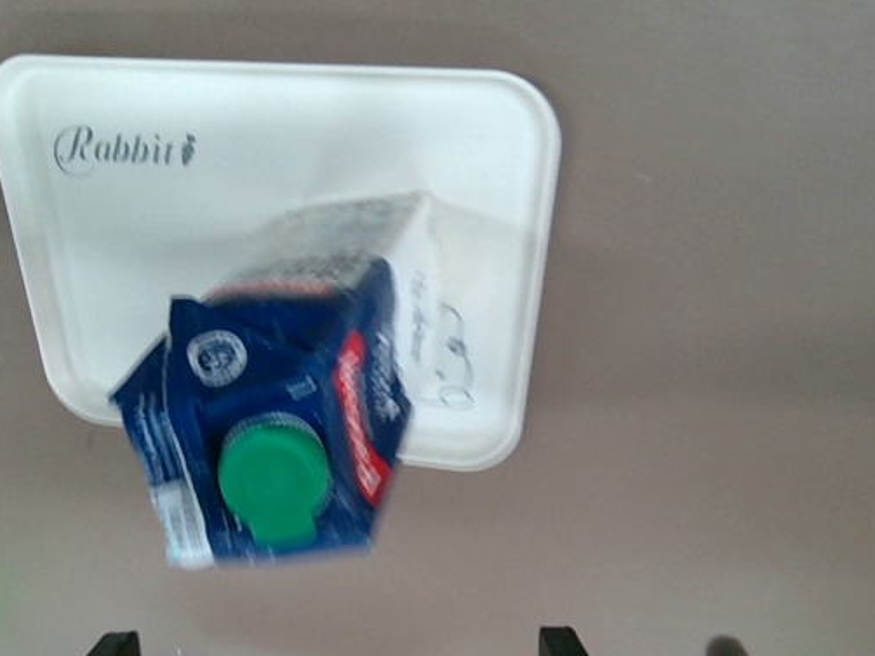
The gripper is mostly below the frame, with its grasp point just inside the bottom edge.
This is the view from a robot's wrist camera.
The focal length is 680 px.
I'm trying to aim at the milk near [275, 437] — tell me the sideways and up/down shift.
0.8in left, 1.7in up
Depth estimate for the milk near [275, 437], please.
7.7in
